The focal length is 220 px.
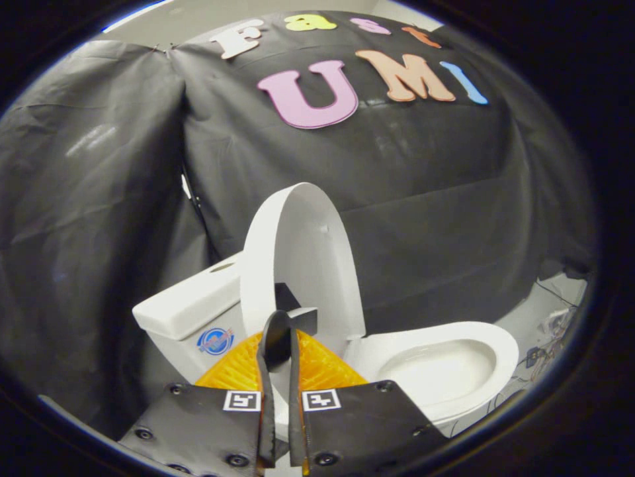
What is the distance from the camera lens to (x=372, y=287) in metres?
0.667

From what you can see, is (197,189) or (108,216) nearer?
(108,216)

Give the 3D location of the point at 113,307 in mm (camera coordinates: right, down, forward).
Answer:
(-386, 150, 255)

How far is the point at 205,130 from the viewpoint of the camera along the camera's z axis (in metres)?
0.563

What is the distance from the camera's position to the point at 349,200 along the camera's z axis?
0.626 meters

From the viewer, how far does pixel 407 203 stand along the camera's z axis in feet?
2.048

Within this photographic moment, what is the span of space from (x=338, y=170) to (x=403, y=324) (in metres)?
0.635

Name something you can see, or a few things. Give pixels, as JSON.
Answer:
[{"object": "tank", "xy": [191, 308]}, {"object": "black cloth wall", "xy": [81, 218]}, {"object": "toilet lid", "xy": [300, 259]}, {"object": "round blue sticker", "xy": [215, 342]}]

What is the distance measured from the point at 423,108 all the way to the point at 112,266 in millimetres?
996

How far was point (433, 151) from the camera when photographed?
582mm

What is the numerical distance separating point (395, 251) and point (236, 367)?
2.080 ft

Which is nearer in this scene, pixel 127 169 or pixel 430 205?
pixel 127 169

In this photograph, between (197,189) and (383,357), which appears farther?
(197,189)

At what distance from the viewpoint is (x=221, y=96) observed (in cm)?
54.1

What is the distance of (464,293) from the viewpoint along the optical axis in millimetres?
668

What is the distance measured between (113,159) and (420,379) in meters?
0.804

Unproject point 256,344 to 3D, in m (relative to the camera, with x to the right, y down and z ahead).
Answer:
(-0.032, 0.069, 0.105)

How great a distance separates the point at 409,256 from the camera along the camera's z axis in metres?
0.652
